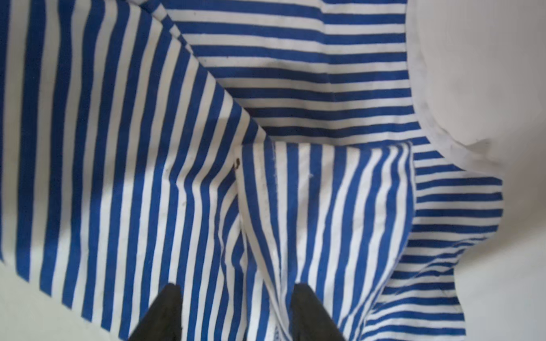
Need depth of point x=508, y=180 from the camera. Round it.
Approximately 9 in.
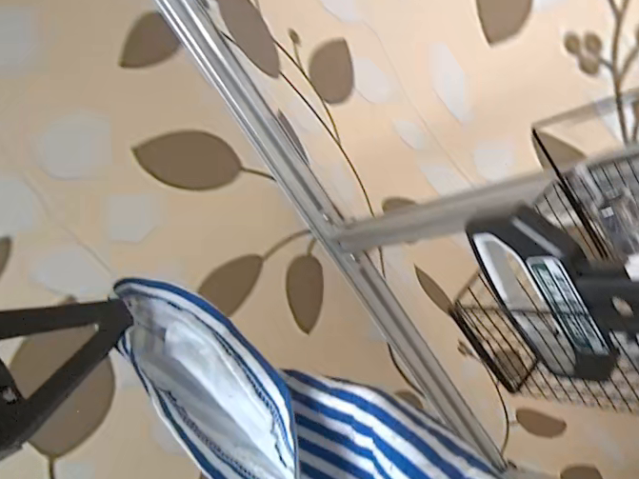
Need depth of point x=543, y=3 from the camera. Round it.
Approximately 18 in.
